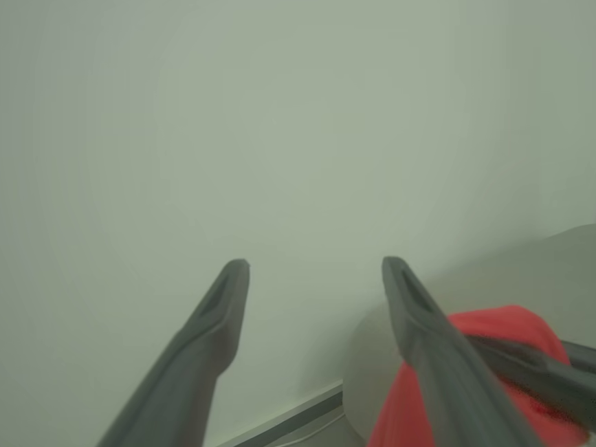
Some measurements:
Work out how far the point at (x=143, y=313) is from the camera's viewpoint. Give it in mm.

About 556 mm.

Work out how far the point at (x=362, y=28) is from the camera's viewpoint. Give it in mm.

About 633 mm.

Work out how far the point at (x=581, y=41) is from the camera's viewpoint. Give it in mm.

About 796 mm.

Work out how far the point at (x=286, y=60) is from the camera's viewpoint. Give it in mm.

About 581 mm.

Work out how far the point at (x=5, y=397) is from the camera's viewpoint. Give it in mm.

About 480 mm.

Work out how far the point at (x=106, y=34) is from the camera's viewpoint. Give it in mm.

About 457 mm.

